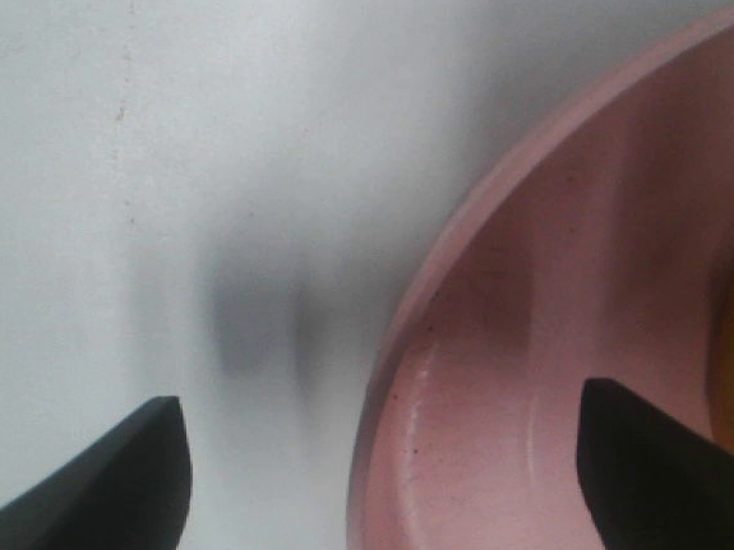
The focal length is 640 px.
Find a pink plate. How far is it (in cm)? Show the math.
Position in the image: (587, 262)
Edge pixels: (435, 248), (709, 338)
Span in the image = √((709 - 435)² + (338 - 248)²) = 288 px
Actual span ≈ 6.6 cm
Depth = focal length · actual span / span in the image = 640 · 6.6 / 288 = 14.7 cm
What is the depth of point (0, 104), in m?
0.128
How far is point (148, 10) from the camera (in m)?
0.125
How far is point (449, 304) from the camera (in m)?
0.138
